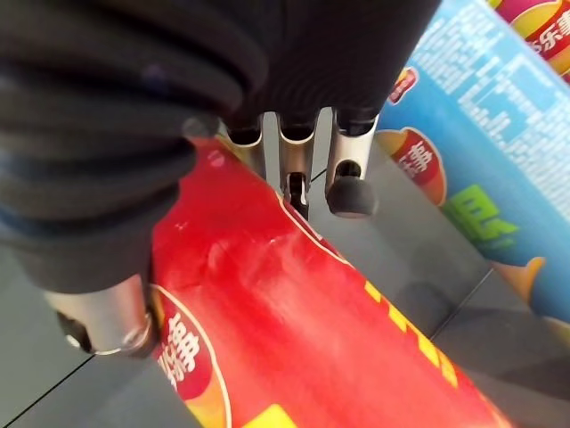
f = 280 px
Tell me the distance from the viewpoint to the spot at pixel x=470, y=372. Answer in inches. 10.5 inches.
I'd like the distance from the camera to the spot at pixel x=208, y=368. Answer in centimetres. 8.7 centimetres.
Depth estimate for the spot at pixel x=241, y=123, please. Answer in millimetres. 119 millimetres.
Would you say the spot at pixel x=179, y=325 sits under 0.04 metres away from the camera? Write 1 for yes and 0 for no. 0
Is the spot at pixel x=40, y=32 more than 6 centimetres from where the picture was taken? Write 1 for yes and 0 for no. 0
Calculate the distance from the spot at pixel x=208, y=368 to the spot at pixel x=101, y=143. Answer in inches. 2.8 inches.
